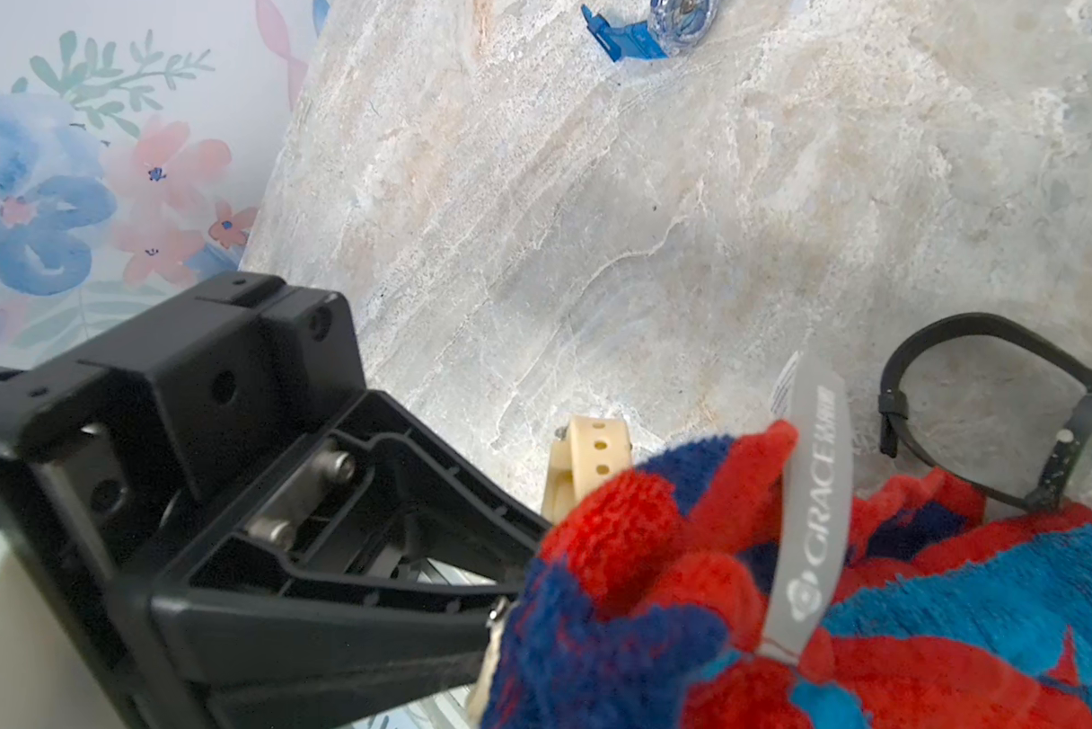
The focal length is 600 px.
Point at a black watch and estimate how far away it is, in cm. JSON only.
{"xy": [975, 324], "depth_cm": 24.1}
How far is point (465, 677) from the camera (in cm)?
12.2
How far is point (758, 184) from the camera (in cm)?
29.9
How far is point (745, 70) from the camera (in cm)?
30.9
